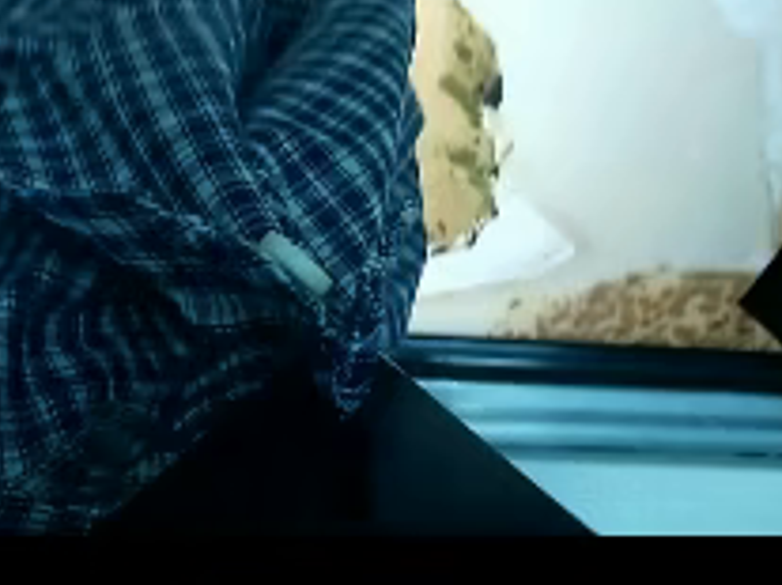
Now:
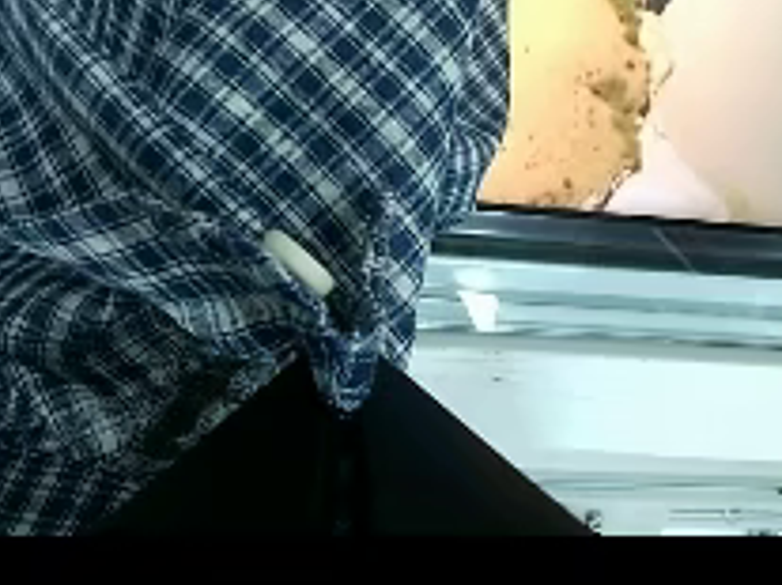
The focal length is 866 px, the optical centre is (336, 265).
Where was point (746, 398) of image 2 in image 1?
[676, 505]
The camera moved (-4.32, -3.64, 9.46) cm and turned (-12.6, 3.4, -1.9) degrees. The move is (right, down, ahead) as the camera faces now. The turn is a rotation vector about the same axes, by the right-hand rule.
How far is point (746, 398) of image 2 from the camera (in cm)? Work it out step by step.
Same point in image 1: (676, 505)
Lens distortion: small
With the camera's turn undone = (676, 505) rotated by (12.6, -3.4, 1.9) degrees = (602, 315)
Parallax in x = 602 - 746 = -144 px
Pixels from centre = 602 - 336 = 266 px
Depth = (focal length · move right - pixels from centre · move ahead) / parallax = (866 · (-4.32) - 266 · 9.46) / (-144) = (-3741.12 - 2516.36) / (-144) = -6257.48 / (-144) = 43.5 cm
